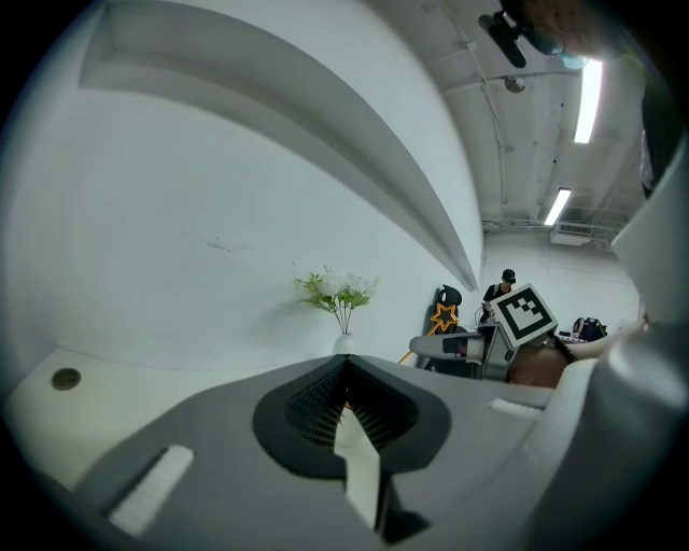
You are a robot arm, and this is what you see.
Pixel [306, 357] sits 45.3 centimeters from the camera.
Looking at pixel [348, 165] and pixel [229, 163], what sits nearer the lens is pixel [229, 163].
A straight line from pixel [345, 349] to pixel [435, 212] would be 80.4 centimeters long.
